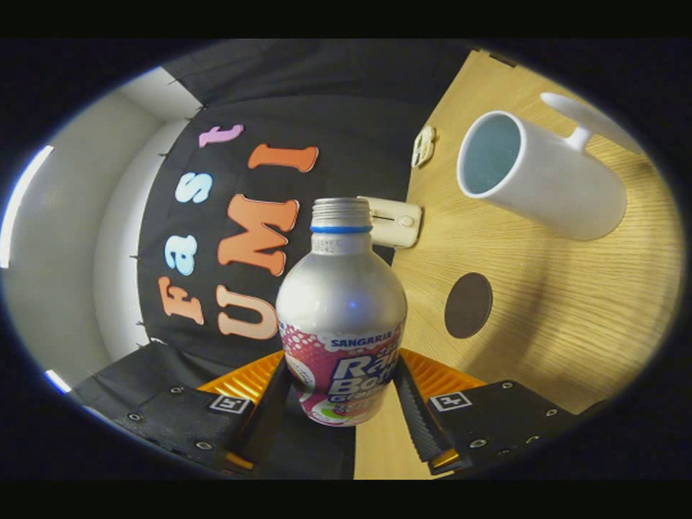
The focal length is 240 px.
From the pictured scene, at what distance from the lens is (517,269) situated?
0.181 m

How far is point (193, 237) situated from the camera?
904 millimetres

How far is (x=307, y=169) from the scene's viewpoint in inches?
32.72

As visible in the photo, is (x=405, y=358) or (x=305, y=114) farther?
(x=305, y=114)

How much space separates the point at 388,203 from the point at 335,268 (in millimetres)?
448

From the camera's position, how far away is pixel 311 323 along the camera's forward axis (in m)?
0.092

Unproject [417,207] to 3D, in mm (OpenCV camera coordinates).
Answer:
(163, -136, 507)

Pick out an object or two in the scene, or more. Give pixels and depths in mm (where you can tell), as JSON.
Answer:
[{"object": "cup", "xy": [540, 176]}, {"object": "bottle", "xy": [341, 317], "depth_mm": 91}]

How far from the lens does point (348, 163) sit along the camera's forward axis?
32.31 inches

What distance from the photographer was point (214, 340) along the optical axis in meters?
0.986

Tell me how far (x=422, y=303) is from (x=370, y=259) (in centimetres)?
36.1

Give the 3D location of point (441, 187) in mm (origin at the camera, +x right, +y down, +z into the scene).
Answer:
(184, -159, 409)

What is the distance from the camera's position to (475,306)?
243 mm

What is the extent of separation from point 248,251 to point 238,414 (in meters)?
0.921

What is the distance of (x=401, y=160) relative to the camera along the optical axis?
2.641 feet

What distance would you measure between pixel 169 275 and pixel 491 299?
1268 millimetres

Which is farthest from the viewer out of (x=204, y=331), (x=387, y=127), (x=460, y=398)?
(x=204, y=331)

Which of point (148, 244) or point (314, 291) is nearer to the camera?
point (314, 291)
